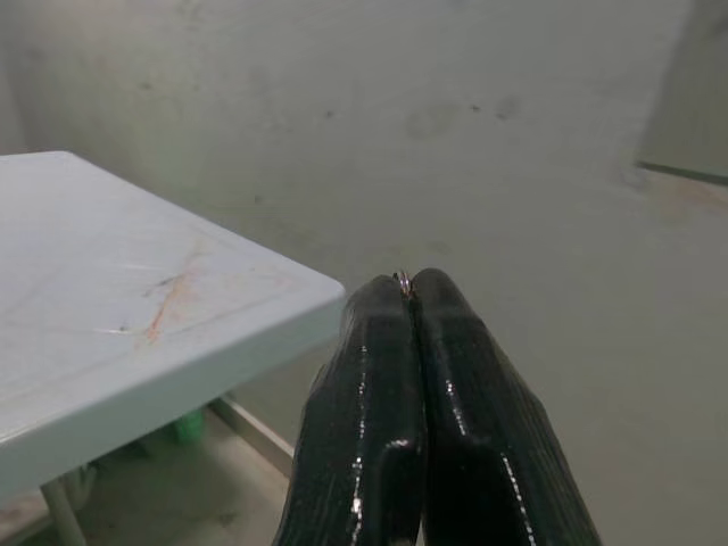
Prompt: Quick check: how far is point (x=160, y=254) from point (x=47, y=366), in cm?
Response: 17.1 cm

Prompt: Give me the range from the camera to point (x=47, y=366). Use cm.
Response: 28.2 cm

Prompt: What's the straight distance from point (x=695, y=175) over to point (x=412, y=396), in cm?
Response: 46.9 cm

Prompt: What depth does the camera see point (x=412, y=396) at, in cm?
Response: 6.3 cm

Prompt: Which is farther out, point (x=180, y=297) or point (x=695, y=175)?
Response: point (x=695, y=175)

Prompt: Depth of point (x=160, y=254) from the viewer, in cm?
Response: 43.7 cm

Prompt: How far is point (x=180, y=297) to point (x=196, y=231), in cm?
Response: 14.9 cm

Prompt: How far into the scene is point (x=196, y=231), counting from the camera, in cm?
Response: 49.0 cm

